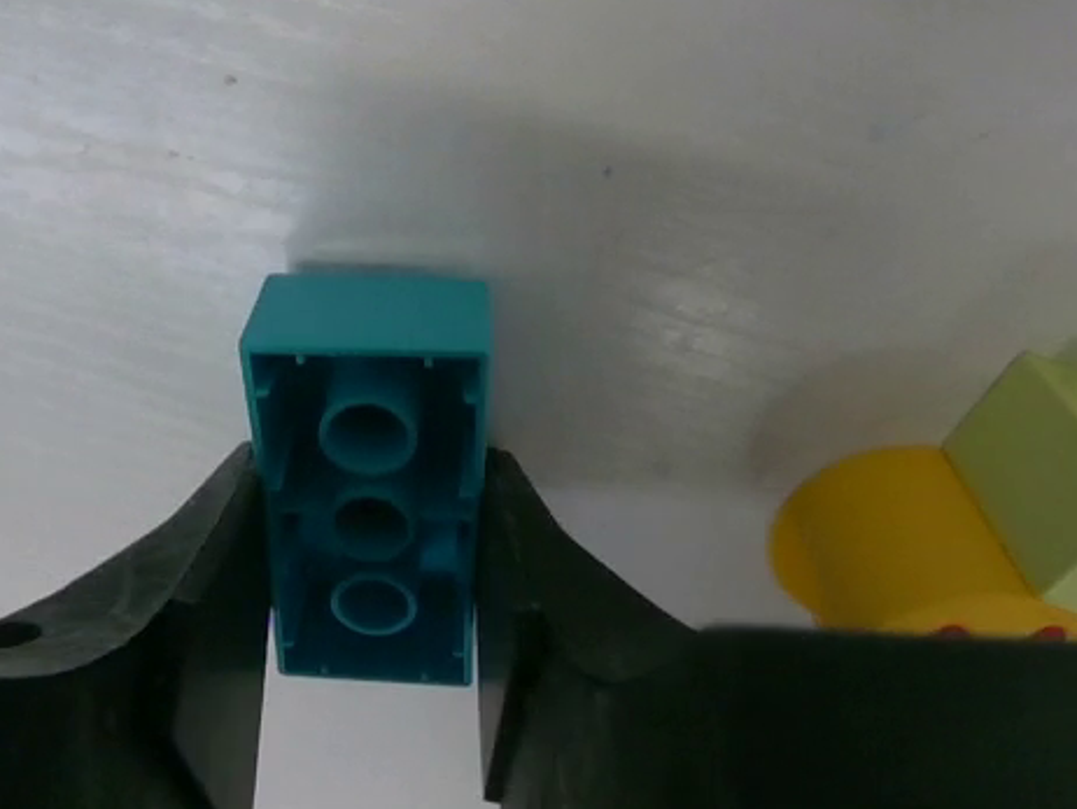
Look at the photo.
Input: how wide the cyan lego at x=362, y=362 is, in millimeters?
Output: approx. 31 mm
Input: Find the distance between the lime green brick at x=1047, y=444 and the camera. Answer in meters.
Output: approx. 0.120 m
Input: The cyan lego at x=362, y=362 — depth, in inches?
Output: approx. 4.8 in
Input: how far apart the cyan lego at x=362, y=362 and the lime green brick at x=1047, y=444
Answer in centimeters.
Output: approx. 9.2 cm
